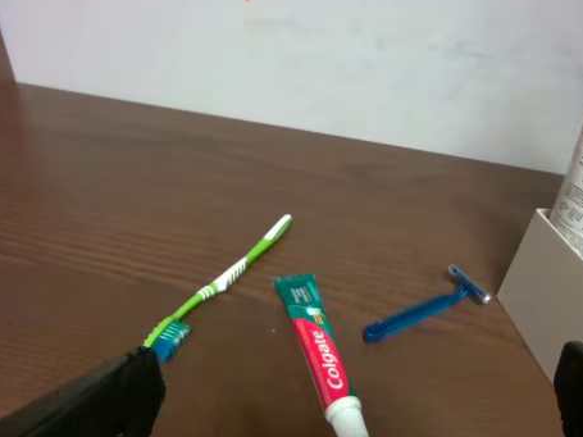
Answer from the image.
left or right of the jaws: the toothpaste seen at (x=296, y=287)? left
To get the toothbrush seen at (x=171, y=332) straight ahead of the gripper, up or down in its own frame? down
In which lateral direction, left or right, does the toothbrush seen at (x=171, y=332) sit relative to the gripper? left
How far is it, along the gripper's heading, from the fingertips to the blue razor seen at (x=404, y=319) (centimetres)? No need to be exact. 18 cm
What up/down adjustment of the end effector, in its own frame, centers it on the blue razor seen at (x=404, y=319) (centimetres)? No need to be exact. down: 14 cm
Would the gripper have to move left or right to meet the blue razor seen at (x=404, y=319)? right
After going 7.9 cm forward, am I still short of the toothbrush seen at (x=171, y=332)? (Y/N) Y
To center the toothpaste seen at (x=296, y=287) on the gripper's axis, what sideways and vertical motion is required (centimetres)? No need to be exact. left: 4 cm, then down: 12 cm
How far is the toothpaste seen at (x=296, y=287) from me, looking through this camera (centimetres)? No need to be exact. 32 cm
